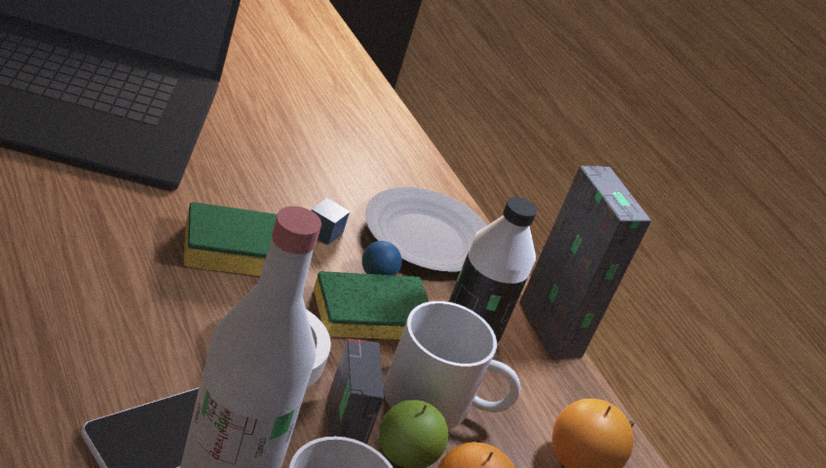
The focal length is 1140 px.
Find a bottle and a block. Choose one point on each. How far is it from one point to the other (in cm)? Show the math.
Bottle: at (259, 360), depth ~ 78.1 cm
Block: at (330, 220), depth ~ 122.2 cm
Offset in the image plane ~ 10.2 cm
Depth offset = 122.2 - 78.1 = 44.1 cm
Straight-line distance = sqrt(offset in the image plane**2 + depth offset**2) = sqrt(10.2**2 + 44.1**2) = 45.3 cm
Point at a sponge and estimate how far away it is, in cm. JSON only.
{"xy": [366, 303], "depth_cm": 113.9}
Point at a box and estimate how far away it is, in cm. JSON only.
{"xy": [356, 391], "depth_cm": 95.9}
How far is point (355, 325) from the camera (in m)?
1.119
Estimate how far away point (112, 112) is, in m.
1.299
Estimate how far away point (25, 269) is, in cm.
107.7
